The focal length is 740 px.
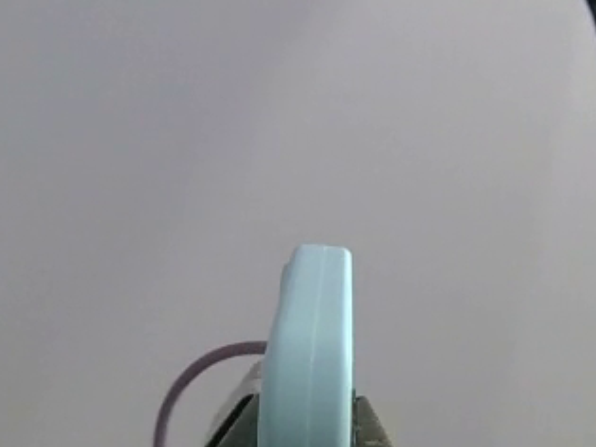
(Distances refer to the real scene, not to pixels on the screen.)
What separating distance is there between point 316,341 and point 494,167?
2.374ft

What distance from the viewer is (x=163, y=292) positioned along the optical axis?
2.353 feet

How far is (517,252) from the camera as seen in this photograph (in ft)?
2.623

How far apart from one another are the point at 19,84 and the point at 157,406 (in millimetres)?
319

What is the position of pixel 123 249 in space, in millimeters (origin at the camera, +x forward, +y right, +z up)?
(710, -163, -26)

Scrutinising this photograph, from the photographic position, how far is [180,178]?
0.723 metres

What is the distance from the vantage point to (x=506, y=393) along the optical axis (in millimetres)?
796

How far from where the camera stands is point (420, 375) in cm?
77.4

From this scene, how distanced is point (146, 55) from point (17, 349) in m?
0.295

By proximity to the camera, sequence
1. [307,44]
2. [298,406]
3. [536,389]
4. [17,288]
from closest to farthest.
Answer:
[298,406]
[17,288]
[307,44]
[536,389]

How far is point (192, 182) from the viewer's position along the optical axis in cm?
72.5

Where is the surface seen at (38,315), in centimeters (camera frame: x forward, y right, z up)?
(69.3, -23.8, -8.6)

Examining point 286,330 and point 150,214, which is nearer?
point 286,330

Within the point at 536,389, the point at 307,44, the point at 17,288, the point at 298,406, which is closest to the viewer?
the point at 298,406

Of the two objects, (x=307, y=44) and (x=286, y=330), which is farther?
(x=307, y=44)

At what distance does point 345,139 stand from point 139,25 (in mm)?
219

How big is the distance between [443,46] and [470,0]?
56mm

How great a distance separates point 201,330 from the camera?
0.724 metres

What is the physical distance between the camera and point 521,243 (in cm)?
80.1

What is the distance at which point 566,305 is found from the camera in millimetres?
813

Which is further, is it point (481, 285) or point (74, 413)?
point (481, 285)

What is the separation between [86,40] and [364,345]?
392 millimetres

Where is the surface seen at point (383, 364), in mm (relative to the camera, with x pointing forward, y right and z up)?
(764, 90, -148)
